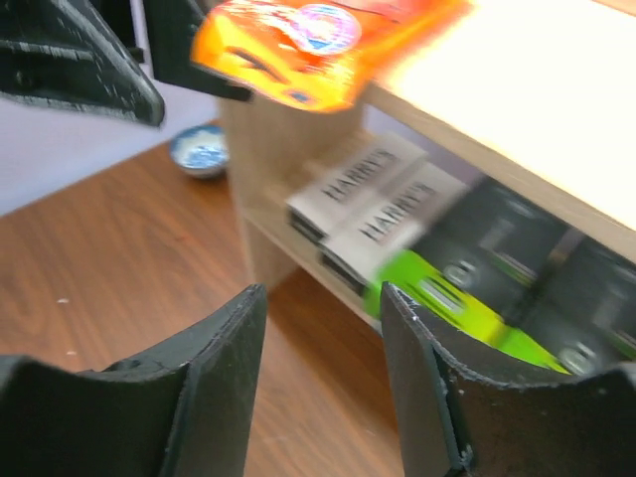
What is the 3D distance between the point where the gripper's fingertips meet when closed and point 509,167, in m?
0.10

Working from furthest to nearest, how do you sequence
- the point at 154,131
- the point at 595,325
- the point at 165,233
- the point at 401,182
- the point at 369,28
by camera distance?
the point at 154,131, the point at 165,233, the point at 401,182, the point at 595,325, the point at 369,28

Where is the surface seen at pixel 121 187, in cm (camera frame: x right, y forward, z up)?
(-37.4, 71.1, 10.5)

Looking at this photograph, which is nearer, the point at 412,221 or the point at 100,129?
the point at 412,221

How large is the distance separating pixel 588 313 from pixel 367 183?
22.3cm

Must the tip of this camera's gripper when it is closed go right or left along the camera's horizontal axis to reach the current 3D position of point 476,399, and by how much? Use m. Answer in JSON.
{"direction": "right", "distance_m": 0.023}

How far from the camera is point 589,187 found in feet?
0.51

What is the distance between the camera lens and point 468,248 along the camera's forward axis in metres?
0.34

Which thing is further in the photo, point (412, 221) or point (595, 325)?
point (412, 221)

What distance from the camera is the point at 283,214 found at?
41.3cm

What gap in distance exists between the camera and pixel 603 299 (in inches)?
12.29

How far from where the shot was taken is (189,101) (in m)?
0.80

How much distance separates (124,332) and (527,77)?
566 millimetres

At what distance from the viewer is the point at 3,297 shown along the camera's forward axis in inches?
22.52

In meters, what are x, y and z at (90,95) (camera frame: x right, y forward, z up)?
(-0.100, 0.164, 0.063)

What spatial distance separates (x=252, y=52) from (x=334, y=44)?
0.117 ft

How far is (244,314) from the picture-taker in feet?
0.36

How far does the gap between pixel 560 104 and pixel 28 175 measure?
79.7 centimetres

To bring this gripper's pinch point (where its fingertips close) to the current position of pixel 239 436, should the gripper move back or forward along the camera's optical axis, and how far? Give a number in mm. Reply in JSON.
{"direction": "back", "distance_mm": 46}

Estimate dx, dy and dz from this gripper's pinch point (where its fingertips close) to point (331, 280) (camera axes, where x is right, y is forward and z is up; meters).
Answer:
(0.007, 0.222, -0.016)

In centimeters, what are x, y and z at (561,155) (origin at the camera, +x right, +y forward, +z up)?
(10.1, 16.6, 3.8)

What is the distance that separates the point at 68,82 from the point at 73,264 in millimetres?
541

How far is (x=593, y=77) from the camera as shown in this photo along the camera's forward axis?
0.20 meters

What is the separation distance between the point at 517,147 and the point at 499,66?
64mm

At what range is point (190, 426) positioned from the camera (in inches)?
2.60

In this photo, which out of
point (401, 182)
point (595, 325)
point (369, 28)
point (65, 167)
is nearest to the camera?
point (369, 28)

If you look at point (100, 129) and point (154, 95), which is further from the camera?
point (100, 129)
